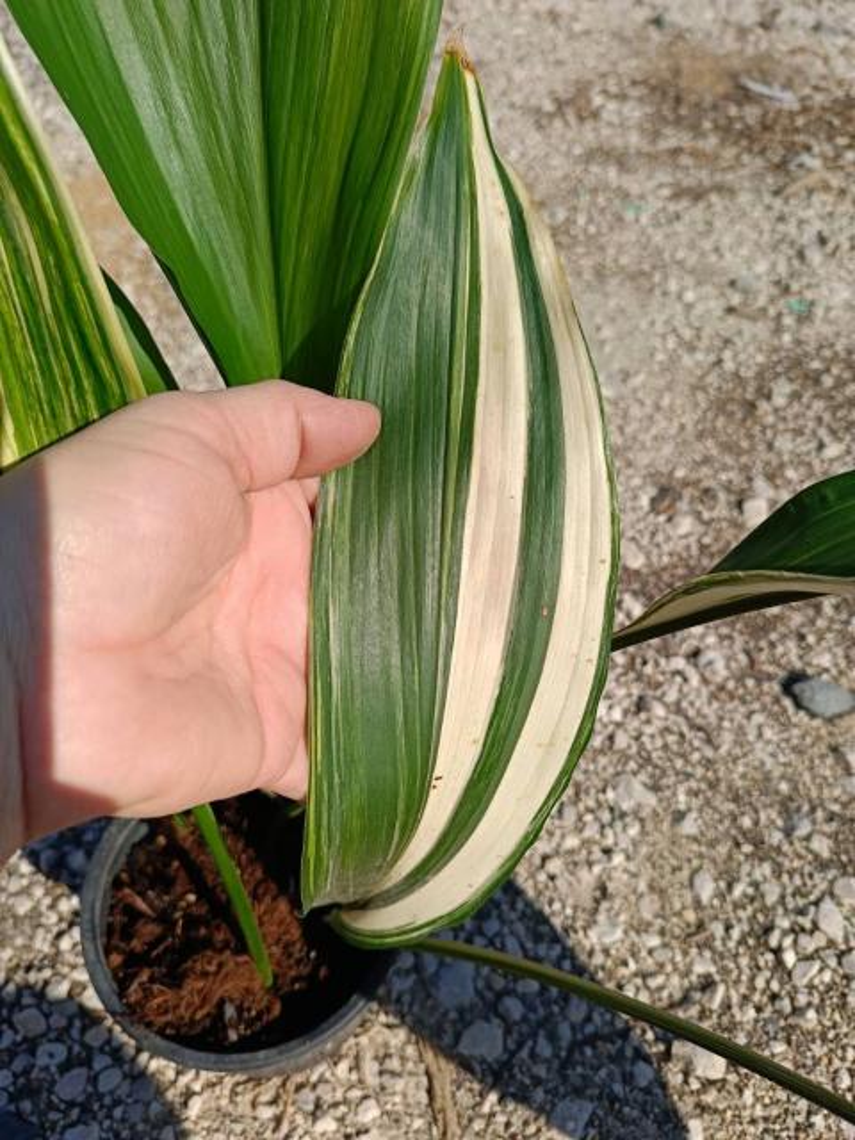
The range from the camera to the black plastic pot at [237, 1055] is 792 mm.
